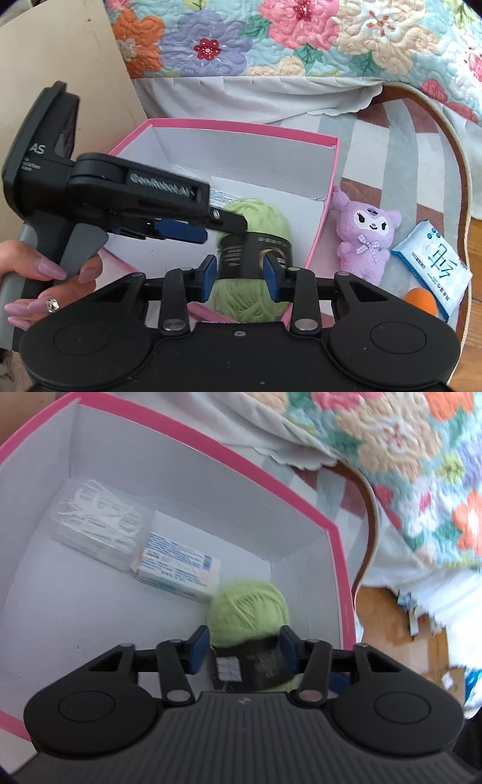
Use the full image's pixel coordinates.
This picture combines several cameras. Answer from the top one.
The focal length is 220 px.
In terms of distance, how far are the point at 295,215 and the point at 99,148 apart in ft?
1.056

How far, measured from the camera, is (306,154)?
24.8cm

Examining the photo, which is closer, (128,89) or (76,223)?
(76,223)

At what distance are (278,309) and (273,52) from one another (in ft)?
1.287

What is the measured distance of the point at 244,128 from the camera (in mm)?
261

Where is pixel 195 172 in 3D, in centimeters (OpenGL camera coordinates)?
(-7.4, 6.1, -36.2)

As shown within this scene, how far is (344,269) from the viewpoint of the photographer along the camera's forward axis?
0.699 feet

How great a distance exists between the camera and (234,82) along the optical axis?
360mm

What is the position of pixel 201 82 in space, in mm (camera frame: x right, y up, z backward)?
(-72, 234, -367)

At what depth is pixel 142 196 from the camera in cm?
10.6

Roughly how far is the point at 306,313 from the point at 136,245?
294 millimetres

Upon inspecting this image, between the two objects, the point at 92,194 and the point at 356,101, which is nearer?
the point at 92,194

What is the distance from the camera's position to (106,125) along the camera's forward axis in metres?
0.304

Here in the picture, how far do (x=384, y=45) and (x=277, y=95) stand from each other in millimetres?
219

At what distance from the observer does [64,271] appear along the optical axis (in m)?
0.096

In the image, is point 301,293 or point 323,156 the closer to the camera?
point 301,293

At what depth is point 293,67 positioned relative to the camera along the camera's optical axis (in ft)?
1.066
